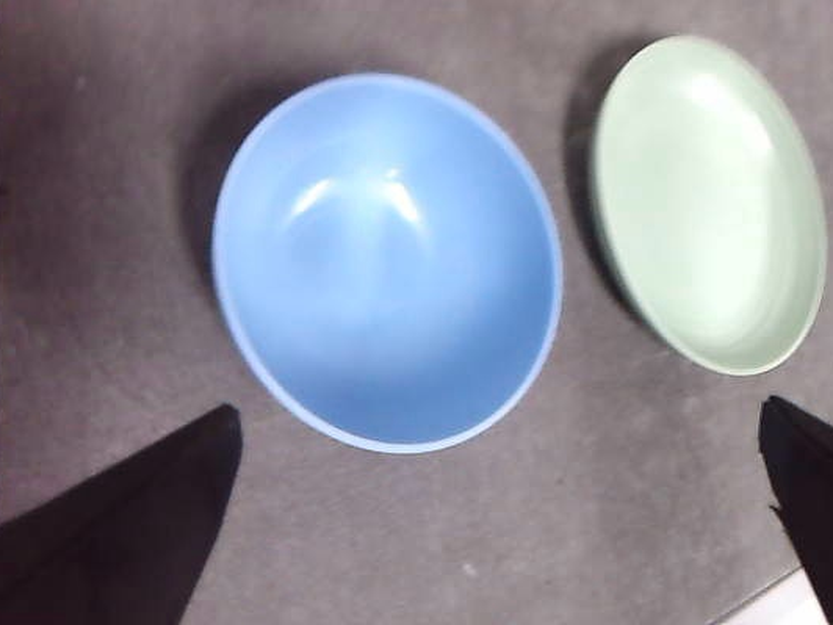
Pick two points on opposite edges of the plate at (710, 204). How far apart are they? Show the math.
True size ≈ 19.8 cm
Edges: (653, 43), (762, 372)
Size in the image = sqrt((762 - 653)^2 + (372 - 43)^2) = 347 px
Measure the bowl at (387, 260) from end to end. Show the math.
True size ≈ 13.8 cm
Edges: (281, 104), (493, 423)
Size in the image = sqrt((493 - 281)^2 + (423 - 104)^2) = 383 px
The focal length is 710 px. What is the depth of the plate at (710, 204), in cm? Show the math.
Depth = focal length * true size / size in the image = 710 * 19.8 / 347 = 40.5 cm
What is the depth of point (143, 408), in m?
0.247
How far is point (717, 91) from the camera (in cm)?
45.2
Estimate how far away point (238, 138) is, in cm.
28.6
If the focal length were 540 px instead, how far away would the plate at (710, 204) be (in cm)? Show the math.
Depth = focal length * true size / size in the image = 540 * 19.8 / 347 = 30.8 cm
